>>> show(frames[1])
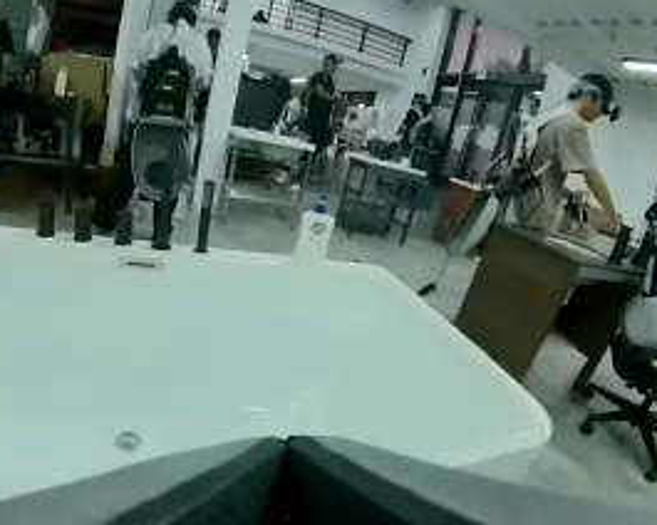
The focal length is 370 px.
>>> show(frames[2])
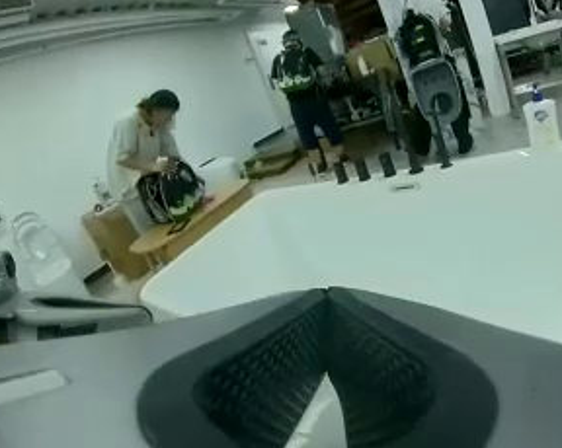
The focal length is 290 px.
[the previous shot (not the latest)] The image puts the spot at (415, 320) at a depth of 1.0 metres.
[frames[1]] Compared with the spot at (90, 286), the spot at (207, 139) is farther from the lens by 2.2 metres.
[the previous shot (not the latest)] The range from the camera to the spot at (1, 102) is 2.0 metres.
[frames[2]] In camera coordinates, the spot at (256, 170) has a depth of 4.1 metres.
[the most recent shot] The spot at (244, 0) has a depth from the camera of 3.6 metres.
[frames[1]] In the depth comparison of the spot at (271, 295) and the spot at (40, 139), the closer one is the spot at (271, 295).
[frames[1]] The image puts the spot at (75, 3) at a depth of 3.0 metres.
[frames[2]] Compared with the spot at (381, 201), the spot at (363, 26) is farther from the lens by 2.8 metres.
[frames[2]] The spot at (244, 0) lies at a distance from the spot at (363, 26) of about 1.9 metres.
